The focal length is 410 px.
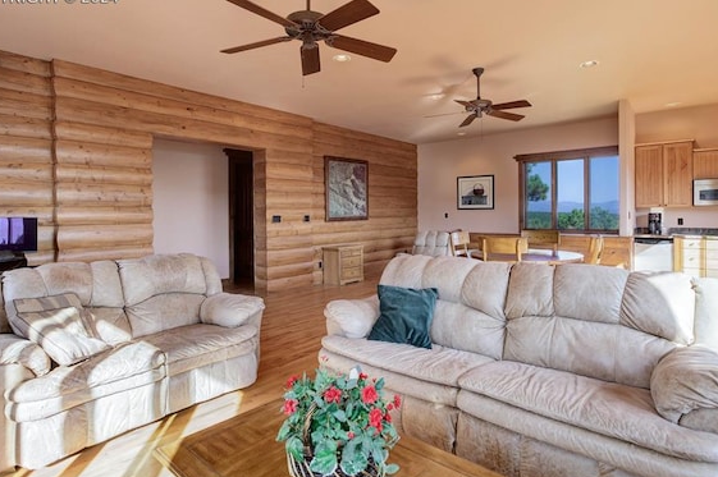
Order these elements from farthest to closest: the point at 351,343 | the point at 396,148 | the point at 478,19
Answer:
the point at 396,148, the point at 478,19, the point at 351,343

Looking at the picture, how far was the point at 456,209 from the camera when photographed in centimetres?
946

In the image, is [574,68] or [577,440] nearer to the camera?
[577,440]

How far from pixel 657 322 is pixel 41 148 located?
18.5 ft

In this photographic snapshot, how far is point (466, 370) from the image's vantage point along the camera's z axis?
2.28 metres

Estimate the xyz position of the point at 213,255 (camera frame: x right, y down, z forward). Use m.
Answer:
(-2.69, 0.30, 7.73)

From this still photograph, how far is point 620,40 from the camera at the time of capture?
3935 mm

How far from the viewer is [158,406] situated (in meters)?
2.72

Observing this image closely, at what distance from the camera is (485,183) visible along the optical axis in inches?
351

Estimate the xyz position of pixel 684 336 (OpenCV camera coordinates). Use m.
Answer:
(1.64, 0.50, 2.05)

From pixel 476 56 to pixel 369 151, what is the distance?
4.49 meters

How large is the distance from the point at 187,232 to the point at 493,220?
20.0 feet

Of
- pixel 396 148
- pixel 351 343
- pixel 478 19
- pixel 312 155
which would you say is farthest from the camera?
pixel 396 148

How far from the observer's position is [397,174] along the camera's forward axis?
9562 mm

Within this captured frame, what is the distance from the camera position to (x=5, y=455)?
2213mm

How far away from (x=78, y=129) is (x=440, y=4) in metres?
4.01

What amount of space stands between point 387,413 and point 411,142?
8.91m

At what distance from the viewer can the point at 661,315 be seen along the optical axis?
6.93ft

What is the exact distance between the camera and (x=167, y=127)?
5334 millimetres

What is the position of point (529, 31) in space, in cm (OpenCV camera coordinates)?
(158, -192, 376)

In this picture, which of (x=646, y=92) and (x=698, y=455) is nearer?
(x=698, y=455)

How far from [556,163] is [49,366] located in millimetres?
8173

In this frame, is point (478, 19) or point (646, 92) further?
point (646, 92)
